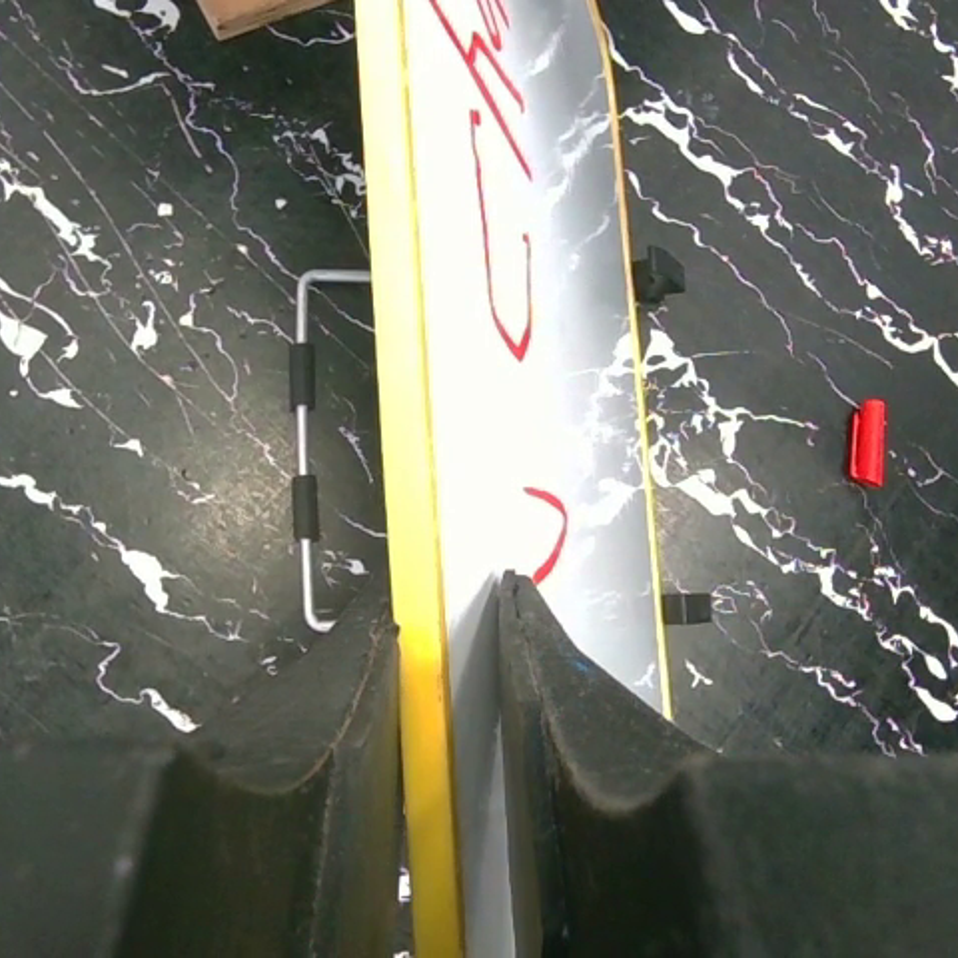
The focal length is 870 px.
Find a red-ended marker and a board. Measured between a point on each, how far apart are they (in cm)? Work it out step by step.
Red-ended marker: at (865, 468), depth ~ 41.5 cm
Board: at (507, 334), depth ~ 16.7 cm
Offset across the image ~ 18.6 cm
Depth offset = 41.5 - 16.7 = 24.8 cm
Total distance = sqrt(offset across the image**2 + depth offset**2) = sqrt(18.6**2 + 24.8**2) = 31.0 cm
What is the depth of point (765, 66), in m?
0.436
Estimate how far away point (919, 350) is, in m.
0.437
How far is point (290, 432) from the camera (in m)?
0.367
